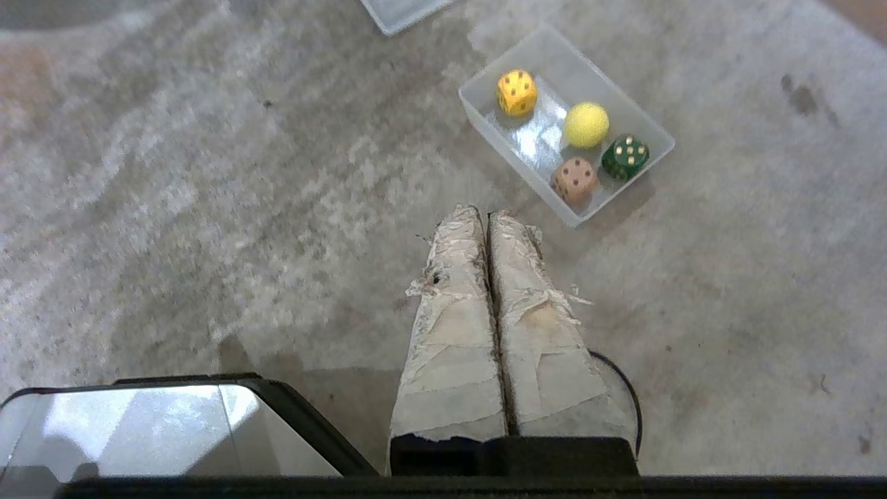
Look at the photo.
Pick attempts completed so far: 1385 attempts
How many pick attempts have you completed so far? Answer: 1385 attempts
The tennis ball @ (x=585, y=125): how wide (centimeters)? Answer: about 6.4 cm
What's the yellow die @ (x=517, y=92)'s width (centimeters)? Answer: about 6.2 cm
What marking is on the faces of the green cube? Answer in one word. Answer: Dots
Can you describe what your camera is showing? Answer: My taped gripper fingers point toward a clear plastic container holding three dice and a yellow ball on a mottled grey floor.
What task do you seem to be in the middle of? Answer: I seem to be sorting or moving small objects, such as dice and a ball, into or out of a plastic container.
